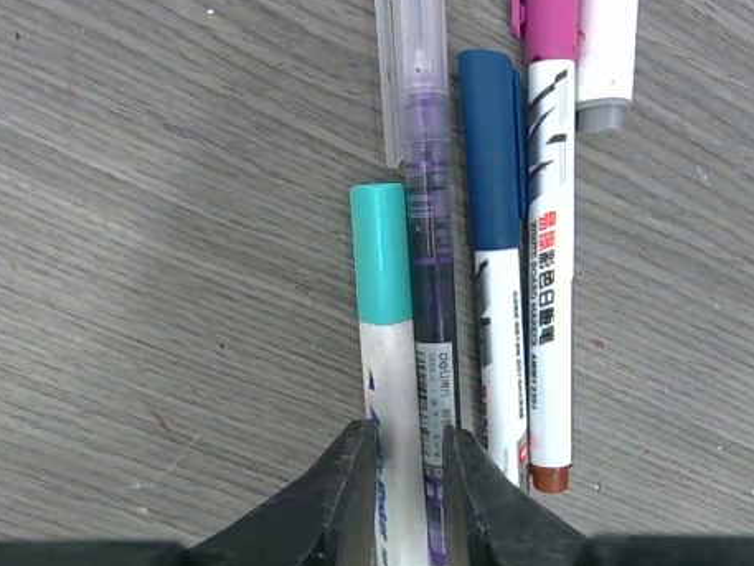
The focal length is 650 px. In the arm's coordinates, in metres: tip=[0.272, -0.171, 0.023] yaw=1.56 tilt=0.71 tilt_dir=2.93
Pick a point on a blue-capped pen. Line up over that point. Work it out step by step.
Blue-capped pen: at (489, 81)
Where the gripper would land: (405, 439)
Offset right in the image: about 0.017 m
Offset up in the image: about 0.078 m
Image right, in the arm's axes = (cos(yaw), sin(yaw)) = (cos(1.56), sin(1.56)) = (0.011, 1.000)
Image up, in the arm's axes = (-sin(yaw), cos(yaw)) = (-1.000, 0.011)
Move = offset right * image right + offset up * image up = 0.017 * (0.011, 1.000) + 0.078 * (-1.000, 0.011) = (-0.078, 0.018) m
Target = tip + move = (0.272, -0.171) + (-0.078, 0.018) = (0.194, -0.153) m
Distance to move = sqrt((-0.078)^2 + 0.018^2) = 0.080 m
Already lined up (within 0.02 m)? 0.080 >= 0.02, so no
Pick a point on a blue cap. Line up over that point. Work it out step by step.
Blue cap: at (378, 205)
Where the gripper would land: (405, 439)
Offset right in the image: about -0.007 m
Offset up in the image: about 0.052 m
Image right, in the arm's axes = (cos(yaw), sin(yaw)) = (cos(1.56), sin(1.56)) = (0.011, 1.000)
Image up, in the arm's axes = (-sin(yaw), cos(yaw)) = (-1.000, 0.011)
Move = offset right * image right + offset up * image up = -0.007 * (0.011, 1.000) + 0.052 * (-1.000, 0.011) = (-0.052, -0.006) m
Target = tip + move = (0.272, -0.171) + (-0.052, -0.006) = (0.220, -0.177) m
Distance to move = sqrt((-0.052)^2 + (-0.006)^2) = 0.052 m
Already lined up (within 0.02 m)? 0.052 >= 0.02, so no
